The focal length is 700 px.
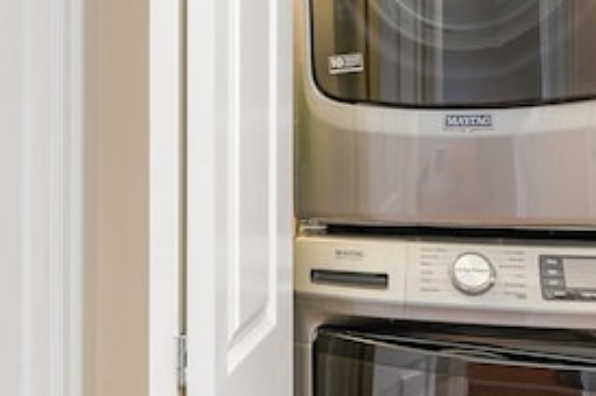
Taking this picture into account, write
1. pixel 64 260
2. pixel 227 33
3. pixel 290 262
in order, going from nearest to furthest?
pixel 227 33
pixel 64 260
pixel 290 262

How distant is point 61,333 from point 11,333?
0.07 m

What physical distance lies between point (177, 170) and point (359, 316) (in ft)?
2.04

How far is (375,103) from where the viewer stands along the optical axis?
130cm

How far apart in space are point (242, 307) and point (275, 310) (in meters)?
0.17

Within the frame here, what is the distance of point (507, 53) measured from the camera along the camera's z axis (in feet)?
4.13

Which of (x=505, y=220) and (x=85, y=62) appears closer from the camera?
(x=85, y=62)

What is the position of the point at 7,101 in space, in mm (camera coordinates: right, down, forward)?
(-416, -138, 959)

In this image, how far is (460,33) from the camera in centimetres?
128

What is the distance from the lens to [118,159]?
1053mm

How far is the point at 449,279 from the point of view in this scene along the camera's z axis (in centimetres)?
125

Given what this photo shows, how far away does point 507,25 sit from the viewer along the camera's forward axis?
4.13 ft

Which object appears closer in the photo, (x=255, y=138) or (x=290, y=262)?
(x=255, y=138)

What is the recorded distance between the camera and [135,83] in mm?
1031

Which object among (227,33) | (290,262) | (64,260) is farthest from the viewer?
(290,262)

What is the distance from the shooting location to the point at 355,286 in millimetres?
1293

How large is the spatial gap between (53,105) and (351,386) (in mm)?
731

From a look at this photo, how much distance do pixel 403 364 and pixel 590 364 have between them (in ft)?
0.97

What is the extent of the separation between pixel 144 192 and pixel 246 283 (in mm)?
219

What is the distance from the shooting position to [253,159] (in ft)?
3.19

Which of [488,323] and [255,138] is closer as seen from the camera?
[255,138]

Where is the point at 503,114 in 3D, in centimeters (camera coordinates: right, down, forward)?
(36, -15, 126)

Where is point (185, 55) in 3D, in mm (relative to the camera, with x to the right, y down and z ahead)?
(-130, -165, 783)
